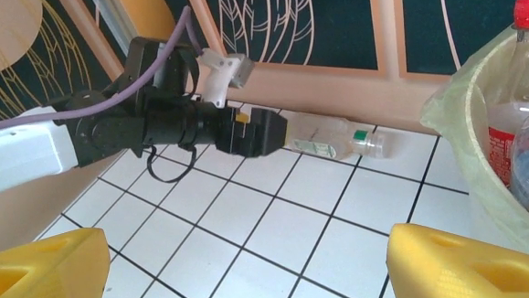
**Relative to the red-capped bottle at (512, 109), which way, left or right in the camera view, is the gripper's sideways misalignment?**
Left.

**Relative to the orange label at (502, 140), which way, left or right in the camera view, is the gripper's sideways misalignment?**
Left.

